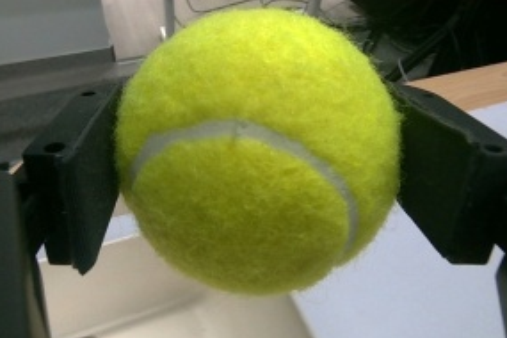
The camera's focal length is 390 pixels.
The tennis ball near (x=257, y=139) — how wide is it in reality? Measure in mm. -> The tennis ball near (x=257, y=139) is approximately 66 mm in width.
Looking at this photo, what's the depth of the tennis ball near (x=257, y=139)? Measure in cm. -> From the viewpoint of this photo, the tennis ball near (x=257, y=139) is 8 cm away.
